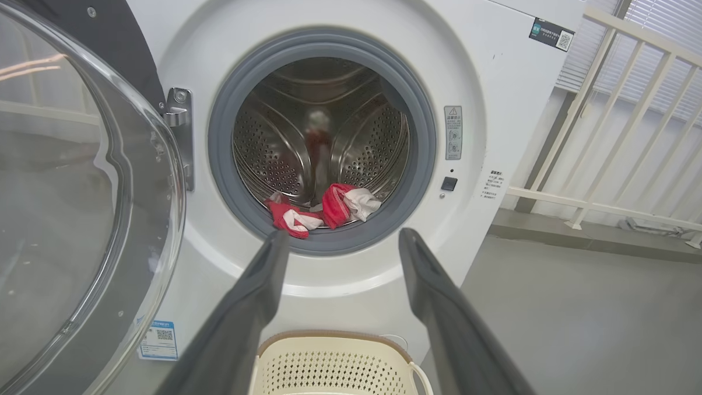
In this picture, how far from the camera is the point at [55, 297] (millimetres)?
About 238 mm
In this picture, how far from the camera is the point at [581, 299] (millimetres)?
About 1124 mm
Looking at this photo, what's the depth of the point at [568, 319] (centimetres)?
About 100 cm
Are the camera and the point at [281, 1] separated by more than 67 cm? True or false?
False
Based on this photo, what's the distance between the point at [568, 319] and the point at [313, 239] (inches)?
About 41 in
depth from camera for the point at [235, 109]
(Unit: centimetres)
About 39 cm
